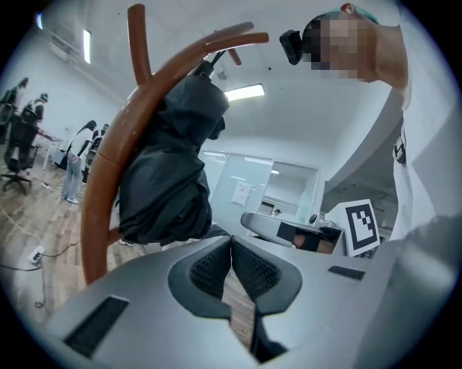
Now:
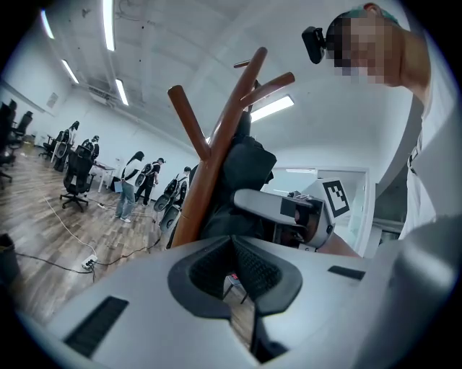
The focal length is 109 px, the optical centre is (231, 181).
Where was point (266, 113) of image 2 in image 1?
[235, 97]
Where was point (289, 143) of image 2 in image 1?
[252, 132]
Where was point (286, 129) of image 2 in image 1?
[252, 118]
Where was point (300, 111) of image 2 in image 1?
[270, 104]
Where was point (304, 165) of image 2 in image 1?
[262, 155]
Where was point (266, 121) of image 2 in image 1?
[234, 106]
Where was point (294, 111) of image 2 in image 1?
[264, 102]
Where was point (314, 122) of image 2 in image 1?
[280, 118]
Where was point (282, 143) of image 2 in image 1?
[247, 131]
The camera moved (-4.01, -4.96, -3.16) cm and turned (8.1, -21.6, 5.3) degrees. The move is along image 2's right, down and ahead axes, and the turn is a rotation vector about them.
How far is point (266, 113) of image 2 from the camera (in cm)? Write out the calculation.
In image 1: (235, 97)
Lens distortion: too large to triangulate
Depth by eye: about 188.3 cm
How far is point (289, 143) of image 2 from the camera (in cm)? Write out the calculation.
In image 1: (252, 132)
Lens distortion: too large to triangulate
Depth by eye: about 281.7 cm
